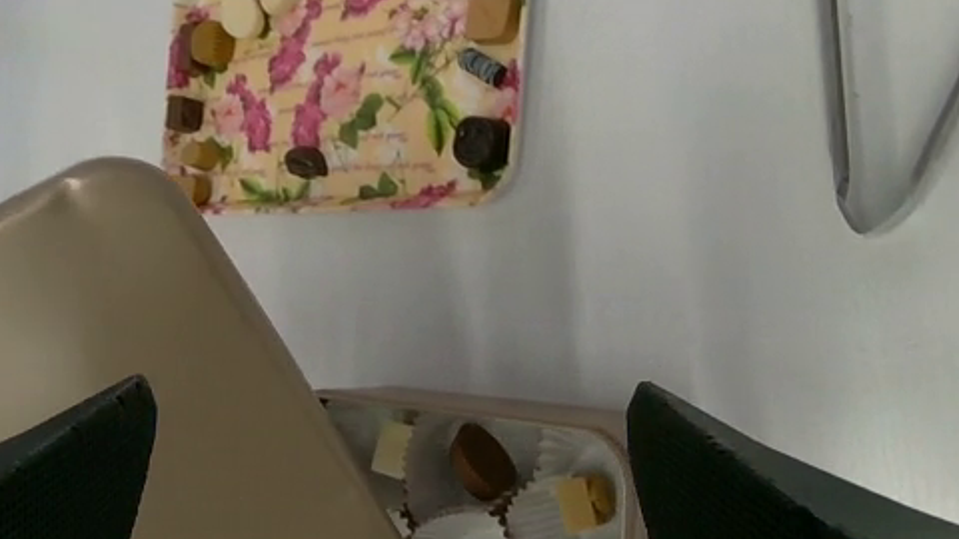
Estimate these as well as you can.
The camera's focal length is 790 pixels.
[request] Measuring sideways from the lid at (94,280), which edge of the frame, right or left, could a ruler reach in the shortest distance?
[reply] left
[request] If the camera pans left, will the lid drift toward the middle of the frame?
[reply] yes
